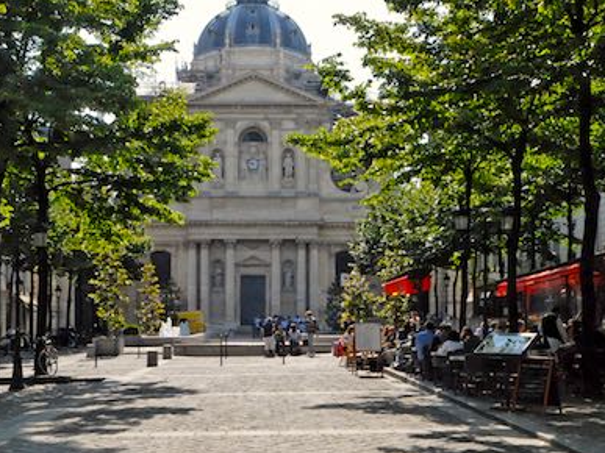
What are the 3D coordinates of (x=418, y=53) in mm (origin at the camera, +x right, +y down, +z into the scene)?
(2273, -3394, 22199)

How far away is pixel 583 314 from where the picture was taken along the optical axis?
18417 millimetres

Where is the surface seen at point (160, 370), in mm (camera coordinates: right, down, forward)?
(-4426, 4499, 34999)

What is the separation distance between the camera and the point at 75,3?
2345cm

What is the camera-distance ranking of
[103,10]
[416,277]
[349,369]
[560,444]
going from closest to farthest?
[560,444], [103,10], [349,369], [416,277]

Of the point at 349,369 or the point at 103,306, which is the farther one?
the point at 103,306

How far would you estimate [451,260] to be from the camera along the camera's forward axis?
42880 mm

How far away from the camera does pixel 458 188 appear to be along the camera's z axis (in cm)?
3574

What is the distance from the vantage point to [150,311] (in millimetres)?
61095

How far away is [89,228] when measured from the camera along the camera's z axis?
99.2 feet

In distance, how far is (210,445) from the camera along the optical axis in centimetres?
1297

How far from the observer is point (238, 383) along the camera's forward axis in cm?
2643

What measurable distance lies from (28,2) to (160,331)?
45.3 meters

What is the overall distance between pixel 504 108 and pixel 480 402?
5.19 m

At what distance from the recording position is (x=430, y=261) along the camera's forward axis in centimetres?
4341

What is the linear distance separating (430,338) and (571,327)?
12.7 ft

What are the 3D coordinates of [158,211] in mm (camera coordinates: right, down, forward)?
(-3723, -383, 29148)

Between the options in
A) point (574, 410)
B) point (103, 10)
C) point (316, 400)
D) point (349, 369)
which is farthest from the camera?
point (349, 369)

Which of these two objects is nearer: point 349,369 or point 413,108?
point 413,108

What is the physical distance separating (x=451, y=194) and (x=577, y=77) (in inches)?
856

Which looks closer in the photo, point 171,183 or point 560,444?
point 560,444

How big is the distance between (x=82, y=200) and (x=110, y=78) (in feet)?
20.8

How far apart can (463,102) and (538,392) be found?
5927 mm
